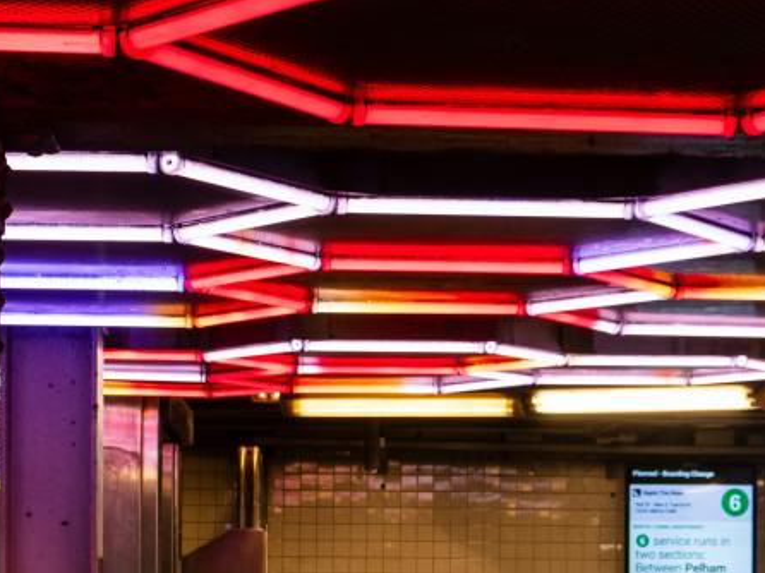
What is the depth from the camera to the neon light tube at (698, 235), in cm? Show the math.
Edges: (640, 218), (754, 245)
True span across the view ≈ 38.8 cm
Span in the image = √((754 − 640)² + (245 − 218)²) = 117 px
Focal length ≈ 1660 px
Distance from the camera = focal length × true span ÷ span in the image = 1660 × 38.8 ÷ 117 = 550.5 cm
